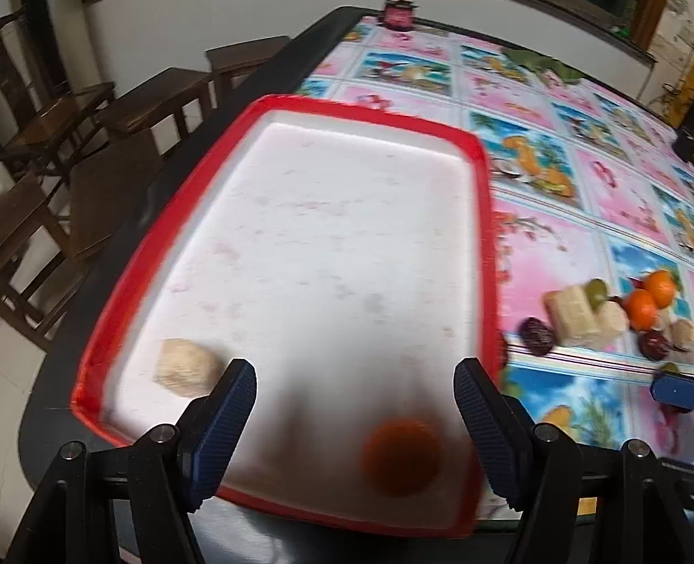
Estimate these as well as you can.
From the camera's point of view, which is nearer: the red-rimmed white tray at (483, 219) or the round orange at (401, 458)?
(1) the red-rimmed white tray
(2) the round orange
2
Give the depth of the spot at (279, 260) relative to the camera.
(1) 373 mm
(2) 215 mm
2
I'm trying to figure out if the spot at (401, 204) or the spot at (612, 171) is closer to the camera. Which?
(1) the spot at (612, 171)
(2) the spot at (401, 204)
2
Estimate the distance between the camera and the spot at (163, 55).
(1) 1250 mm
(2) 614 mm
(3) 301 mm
1
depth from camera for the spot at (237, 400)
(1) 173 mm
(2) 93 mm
2
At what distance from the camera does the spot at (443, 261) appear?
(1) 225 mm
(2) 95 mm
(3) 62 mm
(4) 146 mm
1
